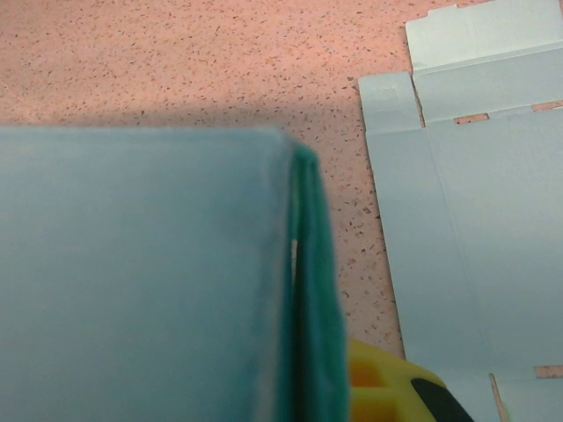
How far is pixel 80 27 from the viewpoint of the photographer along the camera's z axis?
35.8 centimetres

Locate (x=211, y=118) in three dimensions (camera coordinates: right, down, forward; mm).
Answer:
(-55, -74, 265)

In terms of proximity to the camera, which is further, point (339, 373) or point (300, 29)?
point (300, 29)

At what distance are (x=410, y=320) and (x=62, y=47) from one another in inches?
16.14

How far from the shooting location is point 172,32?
0.320m

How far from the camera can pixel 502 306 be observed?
0.171 metres

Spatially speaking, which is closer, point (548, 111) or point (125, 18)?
point (548, 111)

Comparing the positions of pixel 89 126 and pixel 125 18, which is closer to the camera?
pixel 89 126

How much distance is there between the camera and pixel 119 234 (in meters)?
0.161

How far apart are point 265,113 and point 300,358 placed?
0.696ft

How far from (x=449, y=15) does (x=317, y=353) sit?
258 mm

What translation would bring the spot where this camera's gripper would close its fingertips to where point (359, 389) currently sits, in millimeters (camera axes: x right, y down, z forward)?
(12, -4, -34)

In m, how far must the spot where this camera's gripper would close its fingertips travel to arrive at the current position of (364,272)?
0.110

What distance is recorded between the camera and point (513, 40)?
22.7 centimetres

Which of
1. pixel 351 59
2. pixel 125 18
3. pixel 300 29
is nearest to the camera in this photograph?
pixel 351 59

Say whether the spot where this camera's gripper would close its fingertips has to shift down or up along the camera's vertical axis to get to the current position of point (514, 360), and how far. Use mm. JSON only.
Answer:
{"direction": "down", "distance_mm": 35}

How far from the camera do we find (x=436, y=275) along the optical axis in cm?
18.3

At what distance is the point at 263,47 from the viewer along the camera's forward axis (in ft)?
0.933

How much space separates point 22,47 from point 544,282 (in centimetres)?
50.4

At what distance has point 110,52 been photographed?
0.329 meters

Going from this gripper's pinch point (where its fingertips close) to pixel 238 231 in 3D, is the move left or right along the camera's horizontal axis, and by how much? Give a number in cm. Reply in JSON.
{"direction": "left", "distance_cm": 2.2}

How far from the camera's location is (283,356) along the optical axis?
0.237 feet

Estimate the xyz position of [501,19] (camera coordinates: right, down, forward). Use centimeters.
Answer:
(14.7, -13.1, 22.9)

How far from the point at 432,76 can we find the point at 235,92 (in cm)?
14.4

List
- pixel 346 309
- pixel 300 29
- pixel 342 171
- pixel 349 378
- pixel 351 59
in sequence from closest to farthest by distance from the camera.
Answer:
1. pixel 349 378
2. pixel 346 309
3. pixel 342 171
4. pixel 351 59
5. pixel 300 29

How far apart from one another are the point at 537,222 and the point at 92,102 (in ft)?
1.137

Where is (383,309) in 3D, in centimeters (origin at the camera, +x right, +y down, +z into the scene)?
(5.4, 5.1, 18.3)
